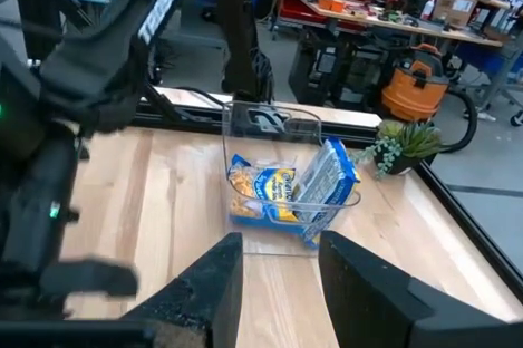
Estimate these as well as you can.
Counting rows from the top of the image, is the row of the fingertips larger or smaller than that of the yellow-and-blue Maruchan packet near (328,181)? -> larger
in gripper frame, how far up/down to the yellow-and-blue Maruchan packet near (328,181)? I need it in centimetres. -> down: 11.0 centimetres
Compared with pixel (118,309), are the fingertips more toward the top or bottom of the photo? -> top
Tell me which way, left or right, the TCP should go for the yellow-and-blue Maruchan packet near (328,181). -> right
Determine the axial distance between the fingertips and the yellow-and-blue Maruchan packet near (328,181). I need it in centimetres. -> 35.5 centimetres
